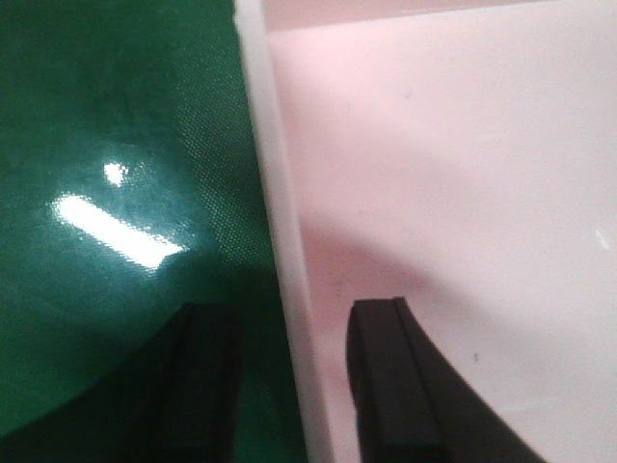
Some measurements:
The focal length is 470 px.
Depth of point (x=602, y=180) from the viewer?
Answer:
about 192 millimetres
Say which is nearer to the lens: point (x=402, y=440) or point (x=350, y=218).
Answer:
point (x=402, y=440)
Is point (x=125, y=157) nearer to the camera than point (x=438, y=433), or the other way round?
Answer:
point (x=438, y=433)
